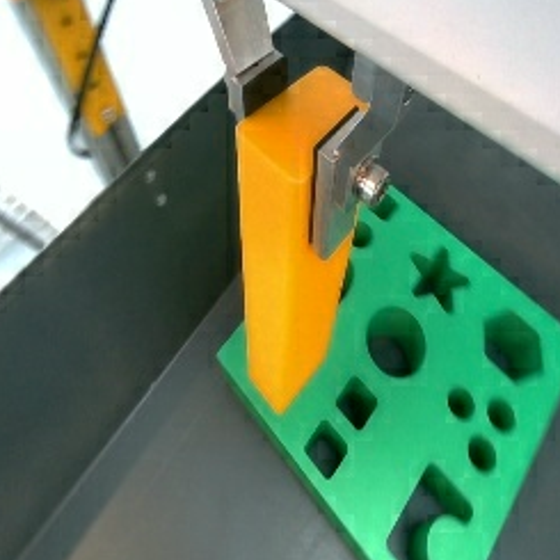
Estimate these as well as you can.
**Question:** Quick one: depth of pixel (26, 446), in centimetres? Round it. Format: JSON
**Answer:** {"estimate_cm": 28}

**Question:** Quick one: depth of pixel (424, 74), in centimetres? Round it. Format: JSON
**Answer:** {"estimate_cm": 8}

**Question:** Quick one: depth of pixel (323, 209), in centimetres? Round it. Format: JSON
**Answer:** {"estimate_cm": 12}

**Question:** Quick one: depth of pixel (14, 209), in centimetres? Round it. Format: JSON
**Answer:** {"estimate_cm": 33}

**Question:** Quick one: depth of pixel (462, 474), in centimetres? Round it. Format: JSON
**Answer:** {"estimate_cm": 28}

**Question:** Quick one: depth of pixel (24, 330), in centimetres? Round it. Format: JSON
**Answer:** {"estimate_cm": 25}

